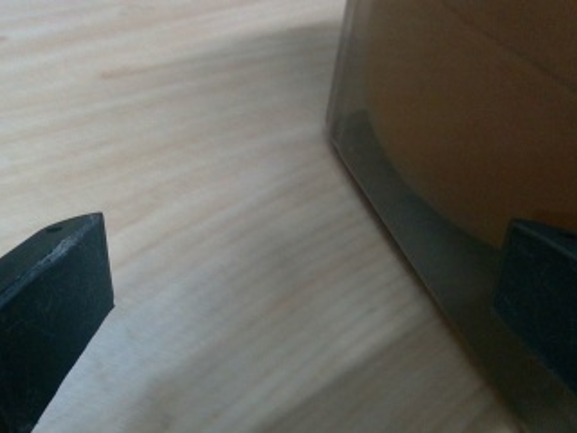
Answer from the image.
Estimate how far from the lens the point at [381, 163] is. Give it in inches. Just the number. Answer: 6.1
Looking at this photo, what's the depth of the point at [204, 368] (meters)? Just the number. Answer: 0.122
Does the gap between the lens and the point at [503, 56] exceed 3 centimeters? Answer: yes
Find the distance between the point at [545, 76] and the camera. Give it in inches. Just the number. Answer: 3.8
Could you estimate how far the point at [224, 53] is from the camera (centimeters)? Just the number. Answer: 22.1
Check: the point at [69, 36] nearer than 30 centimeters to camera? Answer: yes
